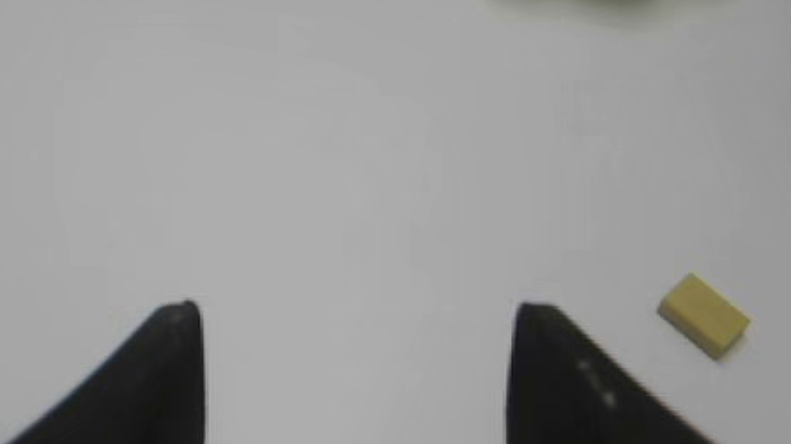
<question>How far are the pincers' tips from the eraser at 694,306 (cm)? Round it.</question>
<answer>31 centimetres.</answer>
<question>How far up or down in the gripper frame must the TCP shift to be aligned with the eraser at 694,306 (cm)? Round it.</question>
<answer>13 centimetres down.</answer>
